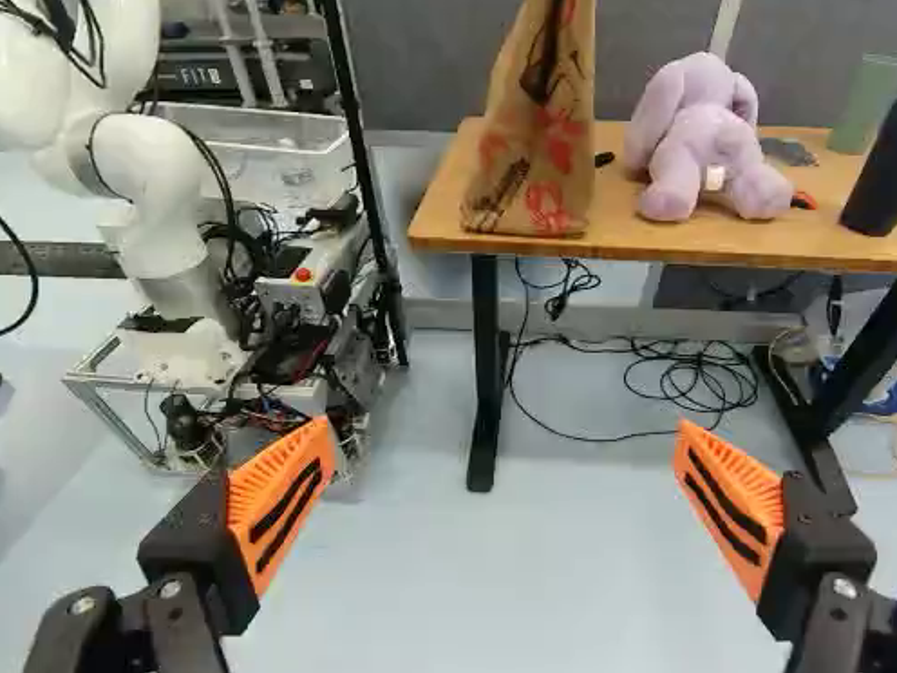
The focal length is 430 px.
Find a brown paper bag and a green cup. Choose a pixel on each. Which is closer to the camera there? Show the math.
Brown paper bag: pixel (532, 181), depth ≈ 57.3 cm
Green cup: pixel (878, 80), depth ≈ 78.5 cm
Depths: 57.3 < 78.5
Closer: brown paper bag
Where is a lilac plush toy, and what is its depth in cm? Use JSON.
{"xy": [693, 122], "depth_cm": 63.5}
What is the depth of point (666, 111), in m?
0.67
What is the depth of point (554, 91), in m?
0.49
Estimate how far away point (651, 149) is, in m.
0.71
